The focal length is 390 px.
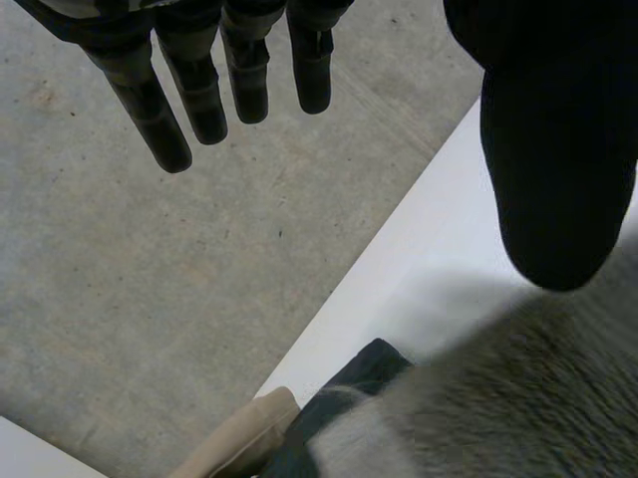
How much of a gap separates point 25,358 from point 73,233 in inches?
6.16

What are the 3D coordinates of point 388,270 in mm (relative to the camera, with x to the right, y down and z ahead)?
(66, 27, 380)

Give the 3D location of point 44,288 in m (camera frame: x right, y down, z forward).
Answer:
(-0.322, 0.054, 0.453)

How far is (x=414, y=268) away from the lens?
13.04 inches

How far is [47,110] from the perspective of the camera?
443 mm

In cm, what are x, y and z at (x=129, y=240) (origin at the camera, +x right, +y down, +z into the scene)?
(-22.8, -0.2, 46.6)

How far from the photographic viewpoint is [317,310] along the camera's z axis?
0.508 metres

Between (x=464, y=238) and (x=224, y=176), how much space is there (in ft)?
0.998

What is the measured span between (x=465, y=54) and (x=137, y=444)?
66.0cm

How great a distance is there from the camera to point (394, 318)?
0.986ft

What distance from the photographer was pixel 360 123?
19.89 inches

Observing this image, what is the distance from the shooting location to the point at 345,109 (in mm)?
501

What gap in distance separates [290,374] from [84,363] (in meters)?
0.254

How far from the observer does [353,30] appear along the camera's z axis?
496mm

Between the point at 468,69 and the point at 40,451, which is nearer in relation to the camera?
the point at 40,451

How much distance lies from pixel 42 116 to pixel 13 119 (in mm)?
30

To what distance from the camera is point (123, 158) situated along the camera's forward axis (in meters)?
0.459

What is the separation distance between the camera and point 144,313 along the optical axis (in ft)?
1.553

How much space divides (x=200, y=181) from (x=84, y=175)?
0.433 ft
